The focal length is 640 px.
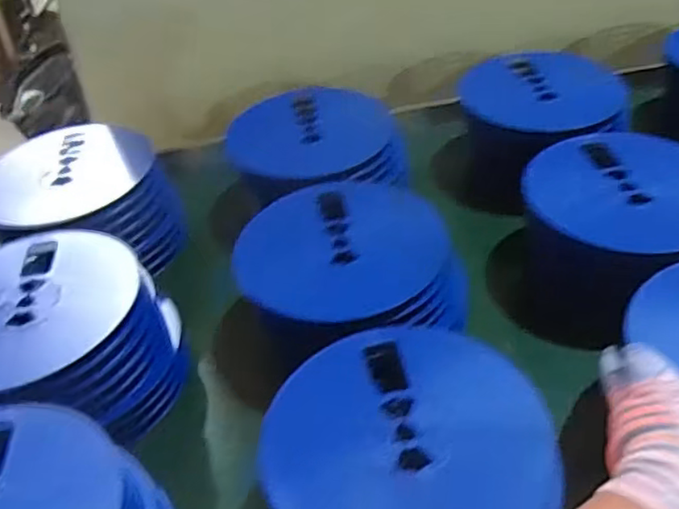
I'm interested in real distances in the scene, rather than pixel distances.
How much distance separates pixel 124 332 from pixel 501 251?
0.37m

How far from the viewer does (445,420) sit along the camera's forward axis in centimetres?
40.1

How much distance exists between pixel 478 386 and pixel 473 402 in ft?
0.04

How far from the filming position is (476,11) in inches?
43.96

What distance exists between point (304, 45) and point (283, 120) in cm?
34.9

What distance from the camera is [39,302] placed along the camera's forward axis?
51.9 cm

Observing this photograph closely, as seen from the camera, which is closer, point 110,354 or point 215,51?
point 110,354

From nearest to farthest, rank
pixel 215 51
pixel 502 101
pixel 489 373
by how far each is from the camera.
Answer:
pixel 489 373 → pixel 502 101 → pixel 215 51

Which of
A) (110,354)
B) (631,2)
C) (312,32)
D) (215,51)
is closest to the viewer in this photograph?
(110,354)

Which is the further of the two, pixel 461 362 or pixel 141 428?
pixel 141 428

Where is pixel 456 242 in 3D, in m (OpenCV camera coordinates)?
(0.123, -0.012, 0.674)

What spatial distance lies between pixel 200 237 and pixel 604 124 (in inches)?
17.73

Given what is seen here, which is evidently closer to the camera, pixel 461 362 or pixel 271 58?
pixel 461 362

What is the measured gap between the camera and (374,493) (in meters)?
0.37

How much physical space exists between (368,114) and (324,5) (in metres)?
0.37

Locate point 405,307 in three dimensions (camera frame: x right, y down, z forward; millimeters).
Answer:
(52, 41, 500)

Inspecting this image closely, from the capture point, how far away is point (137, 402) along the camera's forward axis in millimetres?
518

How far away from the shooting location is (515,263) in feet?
2.07

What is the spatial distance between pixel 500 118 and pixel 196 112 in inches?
17.16

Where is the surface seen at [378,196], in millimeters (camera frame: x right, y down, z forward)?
(36, -53, 590)

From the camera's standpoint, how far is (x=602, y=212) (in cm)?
54.4

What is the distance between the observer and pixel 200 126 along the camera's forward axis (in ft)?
3.02

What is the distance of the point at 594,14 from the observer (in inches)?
45.06
